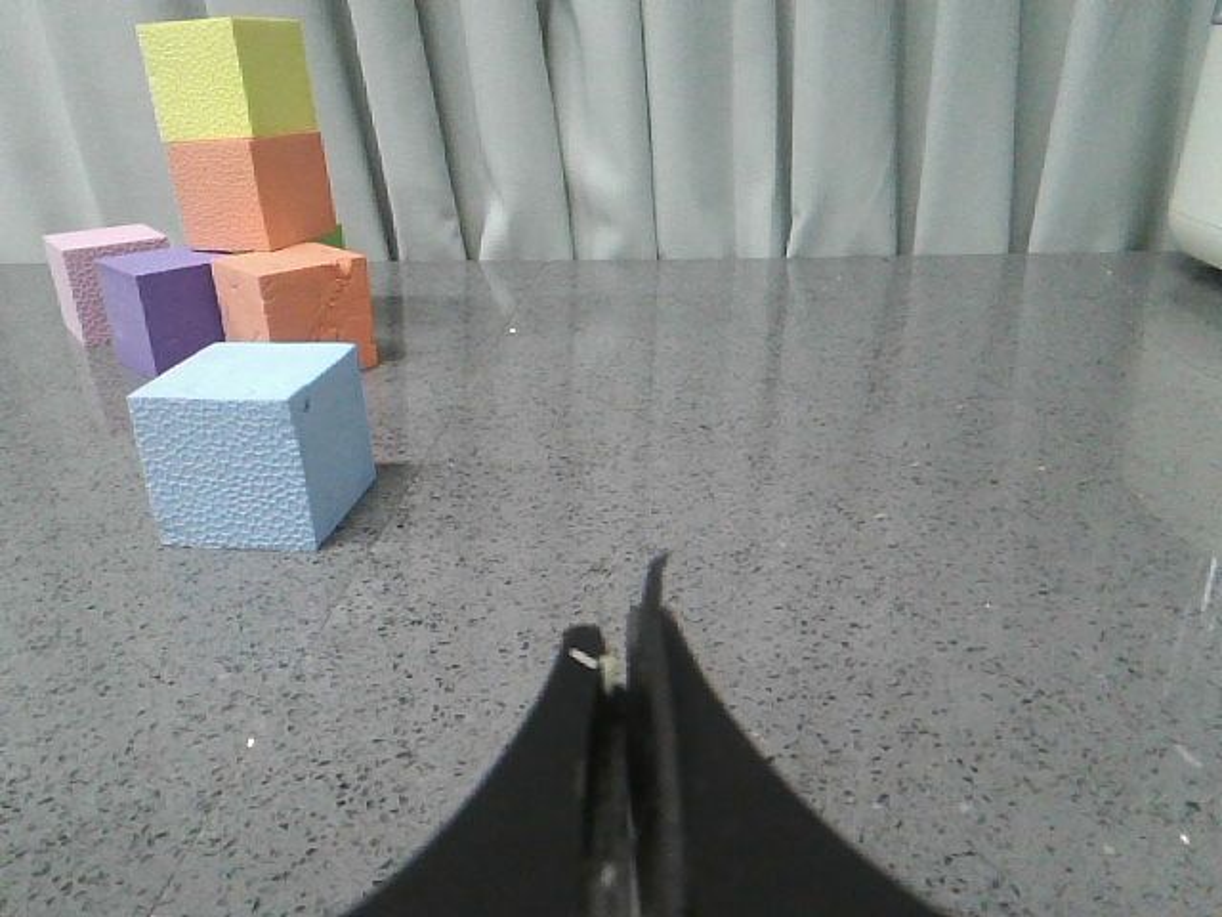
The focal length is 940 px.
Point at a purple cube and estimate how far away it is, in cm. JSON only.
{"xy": [159, 295], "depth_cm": 50.3}
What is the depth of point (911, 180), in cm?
73.7
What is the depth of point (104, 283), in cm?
52.8
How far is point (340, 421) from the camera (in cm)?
36.0
